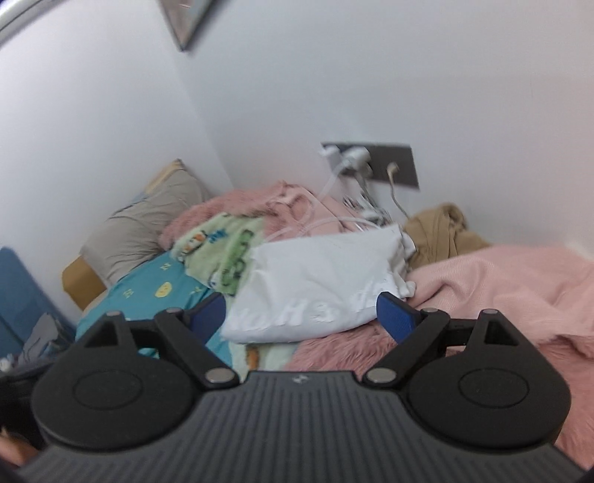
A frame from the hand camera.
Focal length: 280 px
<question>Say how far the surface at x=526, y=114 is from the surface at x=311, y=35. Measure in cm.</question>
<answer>Around 42.1 cm</answer>
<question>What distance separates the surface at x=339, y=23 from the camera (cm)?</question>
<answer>Around 38.8 cm</answer>
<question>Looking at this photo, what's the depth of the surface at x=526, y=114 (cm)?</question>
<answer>Around 24.4 cm</answer>
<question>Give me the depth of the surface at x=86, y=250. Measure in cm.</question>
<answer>Around 102.9 cm</answer>
